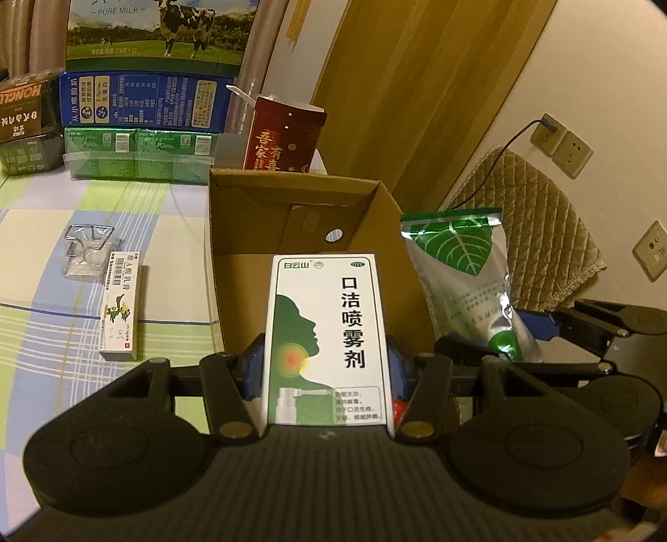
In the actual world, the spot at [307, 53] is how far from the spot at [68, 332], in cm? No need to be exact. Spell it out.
Seventy-six centimetres
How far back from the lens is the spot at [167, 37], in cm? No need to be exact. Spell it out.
Twenty-eight centimetres
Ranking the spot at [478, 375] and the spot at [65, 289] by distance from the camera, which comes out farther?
The spot at [65, 289]
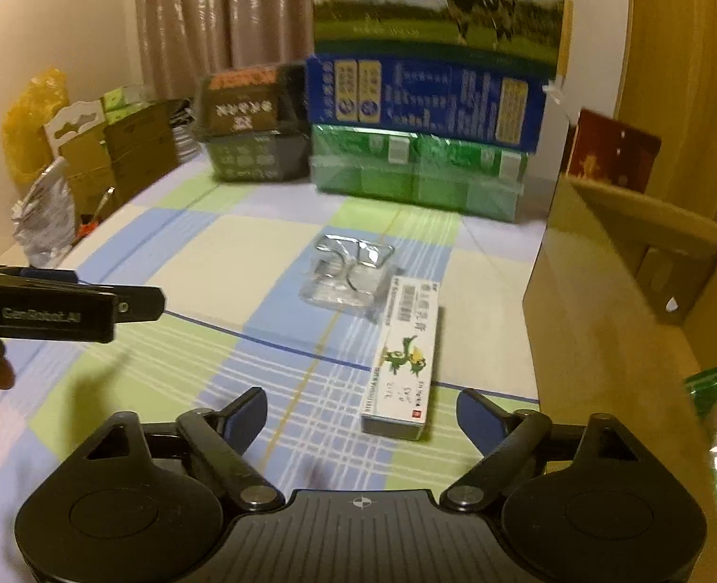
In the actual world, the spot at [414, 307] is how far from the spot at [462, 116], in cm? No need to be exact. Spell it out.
Twenty-four centimetres
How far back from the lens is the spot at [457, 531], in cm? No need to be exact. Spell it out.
Five centimetres
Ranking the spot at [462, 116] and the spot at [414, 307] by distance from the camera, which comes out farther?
The spot at [462, 116]
